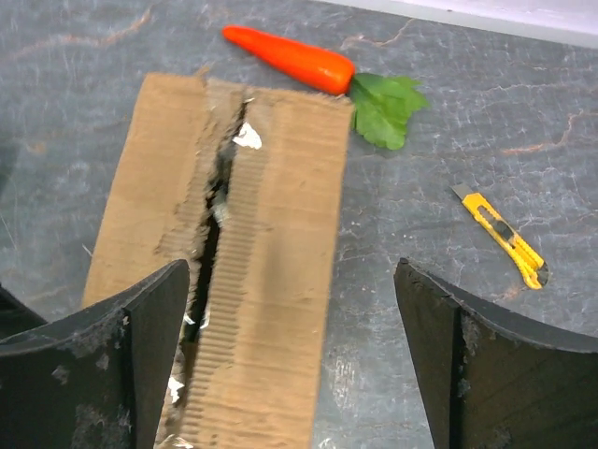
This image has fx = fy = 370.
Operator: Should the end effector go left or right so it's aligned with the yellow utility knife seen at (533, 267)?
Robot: right
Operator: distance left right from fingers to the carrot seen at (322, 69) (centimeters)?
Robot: right: 3.5 cm
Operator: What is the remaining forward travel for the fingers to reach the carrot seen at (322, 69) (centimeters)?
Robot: 32.1 cm
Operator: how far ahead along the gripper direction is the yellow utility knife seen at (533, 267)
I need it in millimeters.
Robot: 139 mm
